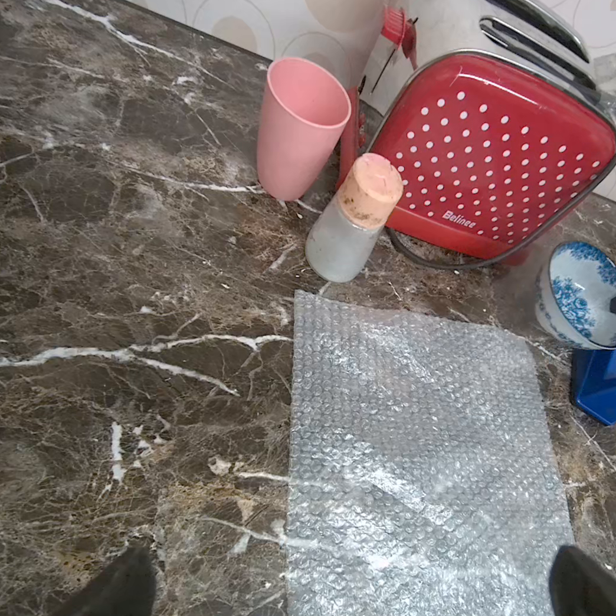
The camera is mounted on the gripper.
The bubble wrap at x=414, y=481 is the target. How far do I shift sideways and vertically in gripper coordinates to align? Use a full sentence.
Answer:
Aligning the claw with the bubble wrap at x=414, y=481 in the end effector's frame takes 2.3 inches to the right and 7.2 inches down.
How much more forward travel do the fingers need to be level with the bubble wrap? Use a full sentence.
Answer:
Along the gripper's pointing direction, the bubble wrap lies ahead of the fingertips by 8.3 inches.
